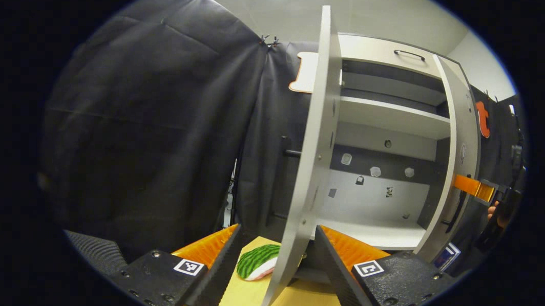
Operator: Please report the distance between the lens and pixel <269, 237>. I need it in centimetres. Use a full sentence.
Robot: Pixel <269, 237> has a depth from the camera of 71.3 centimetres.
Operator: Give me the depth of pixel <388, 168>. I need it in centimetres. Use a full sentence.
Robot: From the lens, pixel <388, 168> is about 53.6 centimetres away.
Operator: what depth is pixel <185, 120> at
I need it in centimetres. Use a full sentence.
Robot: In this image, the depth of pixel <185, 120> is roughly 47.7 centimetres.
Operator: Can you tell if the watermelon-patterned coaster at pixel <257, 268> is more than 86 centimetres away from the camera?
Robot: no
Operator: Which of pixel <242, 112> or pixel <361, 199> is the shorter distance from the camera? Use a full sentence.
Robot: From the camera's viewpoint, the closer of pixel <242, 112> and pixel <361, 199> is pixel <361, 199>.
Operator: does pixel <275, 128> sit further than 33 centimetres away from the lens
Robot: yes
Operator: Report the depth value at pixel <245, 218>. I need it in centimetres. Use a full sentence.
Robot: The range from the camera to pixel <245, 218> is 68.8 centimetres.
